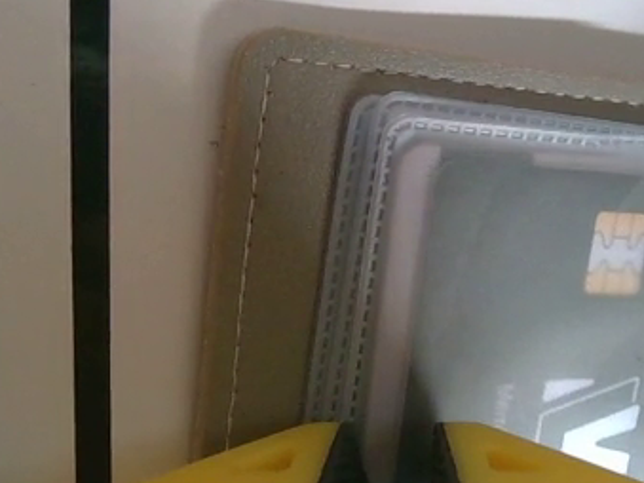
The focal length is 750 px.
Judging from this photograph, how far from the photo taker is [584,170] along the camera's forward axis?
97 millimetres

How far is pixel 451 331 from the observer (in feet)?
0.308

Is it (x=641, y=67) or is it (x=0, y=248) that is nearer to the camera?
(x=0, y=248)

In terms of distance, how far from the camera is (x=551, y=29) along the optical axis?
0.105m

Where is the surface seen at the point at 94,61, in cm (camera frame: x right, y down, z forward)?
(-2.3, -1.9, 7.8)

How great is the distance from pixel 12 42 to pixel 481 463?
0.207 feet

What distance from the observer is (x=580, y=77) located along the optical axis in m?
0.109

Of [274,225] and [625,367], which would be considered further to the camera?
[625,367]

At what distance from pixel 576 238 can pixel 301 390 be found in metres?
0.041

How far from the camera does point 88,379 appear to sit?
87 mm

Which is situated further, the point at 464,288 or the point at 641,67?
the point at 641,67

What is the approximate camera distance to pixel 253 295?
0.089 m

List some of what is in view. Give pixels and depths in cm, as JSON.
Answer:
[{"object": "dark grey credit card", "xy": [591, 289], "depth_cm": 10.1}]

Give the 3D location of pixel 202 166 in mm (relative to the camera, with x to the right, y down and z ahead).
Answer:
(-13, -9, 86)

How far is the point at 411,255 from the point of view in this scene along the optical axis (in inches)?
3.50

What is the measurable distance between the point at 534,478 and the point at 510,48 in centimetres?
5.7

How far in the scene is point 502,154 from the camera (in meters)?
0.091

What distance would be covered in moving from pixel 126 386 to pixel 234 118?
3.3 cm
